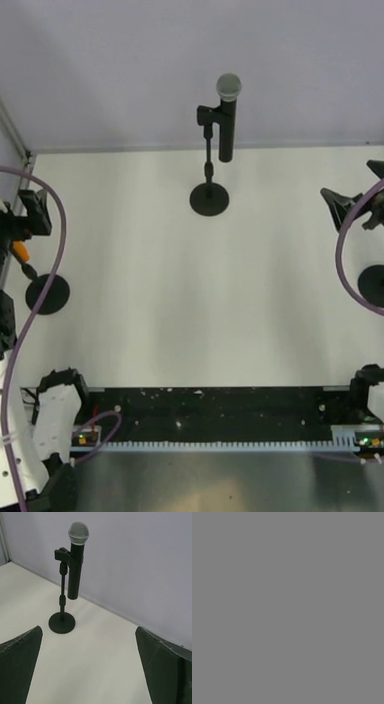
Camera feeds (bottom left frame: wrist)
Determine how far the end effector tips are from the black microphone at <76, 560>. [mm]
Around 314 millimeters.
